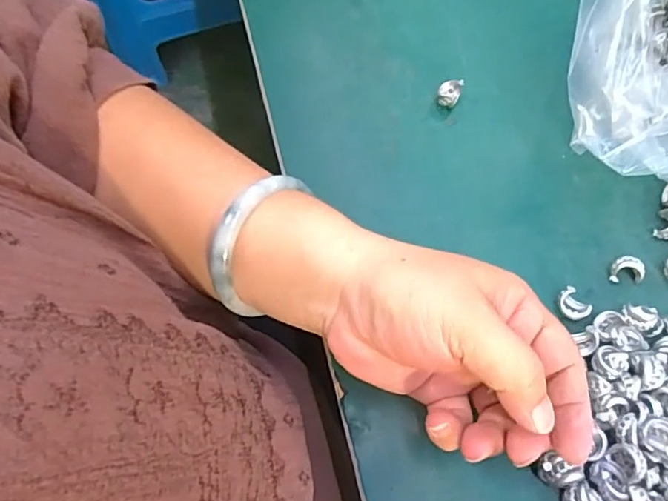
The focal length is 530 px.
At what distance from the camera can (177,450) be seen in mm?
182

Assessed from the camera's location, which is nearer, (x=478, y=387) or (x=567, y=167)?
(x=478, y=387)

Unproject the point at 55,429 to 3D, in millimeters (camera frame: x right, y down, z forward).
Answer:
(-73, 48, 156)

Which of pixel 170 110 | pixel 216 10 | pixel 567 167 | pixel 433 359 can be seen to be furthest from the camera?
pixel 216 10

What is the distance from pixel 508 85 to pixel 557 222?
10.5 centimetres

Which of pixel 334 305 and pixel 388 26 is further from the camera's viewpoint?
pixel 388 26

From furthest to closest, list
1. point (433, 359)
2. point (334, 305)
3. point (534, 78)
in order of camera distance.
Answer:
point (534, 78) → point (334, 305) → point (433, 359)

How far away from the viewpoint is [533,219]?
0.302m

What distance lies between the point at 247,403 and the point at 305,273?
0.059 metres

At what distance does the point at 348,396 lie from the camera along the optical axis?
27.0 centimetres

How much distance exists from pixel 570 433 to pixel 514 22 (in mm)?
288

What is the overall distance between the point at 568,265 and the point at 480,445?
13.3cm

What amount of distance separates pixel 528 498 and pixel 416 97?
241 mm

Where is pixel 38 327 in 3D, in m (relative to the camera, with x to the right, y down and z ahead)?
(-0.082, 0.022, 0.165)

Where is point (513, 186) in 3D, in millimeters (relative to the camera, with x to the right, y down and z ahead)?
(109, -39, 311)

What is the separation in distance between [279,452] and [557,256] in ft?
0.597

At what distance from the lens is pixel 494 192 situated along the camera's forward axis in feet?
1.015

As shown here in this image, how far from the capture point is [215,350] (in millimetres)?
226

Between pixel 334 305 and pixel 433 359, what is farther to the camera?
pixel 334 305

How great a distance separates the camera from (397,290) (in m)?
0.197

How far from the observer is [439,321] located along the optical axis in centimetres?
18.8

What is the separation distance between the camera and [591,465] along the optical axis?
24.0 cm

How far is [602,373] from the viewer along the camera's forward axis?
0.250m
